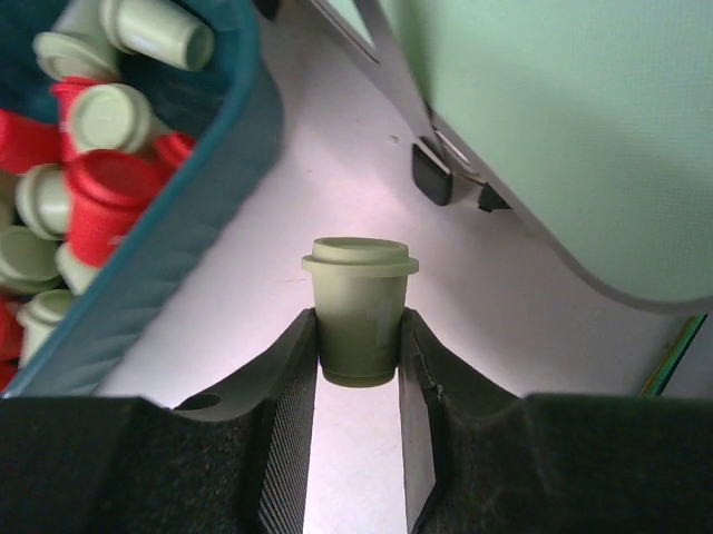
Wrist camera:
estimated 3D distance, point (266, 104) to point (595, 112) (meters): 0.120
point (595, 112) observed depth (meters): 0.105
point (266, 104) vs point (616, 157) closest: point (616, 157)
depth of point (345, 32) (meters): 0.162
